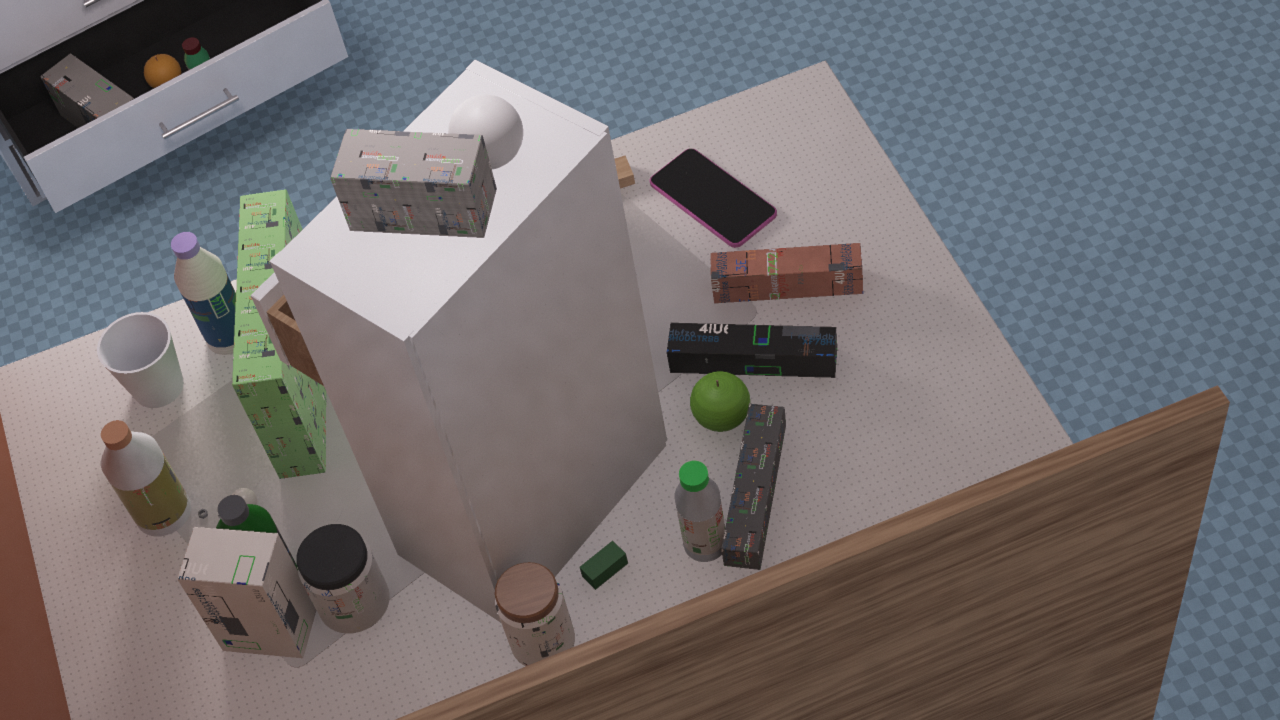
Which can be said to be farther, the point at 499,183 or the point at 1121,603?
the point at 1121,603

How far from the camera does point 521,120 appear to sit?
5.597 feet

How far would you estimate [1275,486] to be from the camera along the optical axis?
115.65 inches

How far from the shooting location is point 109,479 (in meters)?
2.080

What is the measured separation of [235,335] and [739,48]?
5.687 ft

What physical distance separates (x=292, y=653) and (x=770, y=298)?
68.2cm

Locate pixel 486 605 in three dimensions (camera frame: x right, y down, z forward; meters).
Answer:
(-0.163, 0.260, 2.042)

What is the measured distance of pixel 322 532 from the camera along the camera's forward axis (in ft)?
6.613

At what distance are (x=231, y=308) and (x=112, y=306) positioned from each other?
4.062 feet

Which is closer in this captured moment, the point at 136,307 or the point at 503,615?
the point at 503,615

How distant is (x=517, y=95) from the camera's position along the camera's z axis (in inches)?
69.93

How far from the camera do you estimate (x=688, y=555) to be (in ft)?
6.812

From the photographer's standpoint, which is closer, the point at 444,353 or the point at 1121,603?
the point at 444,353

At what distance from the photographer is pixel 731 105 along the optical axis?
96.36 inches

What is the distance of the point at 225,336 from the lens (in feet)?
7.480

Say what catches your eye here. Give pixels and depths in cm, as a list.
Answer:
- ball (490, 125): 167.6 cm
- phone (713, 197): 235.2 cm

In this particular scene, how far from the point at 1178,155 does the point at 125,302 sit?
186.1 cm

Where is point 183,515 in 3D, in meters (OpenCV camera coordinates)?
(-0.514, 0.175, 2.166)
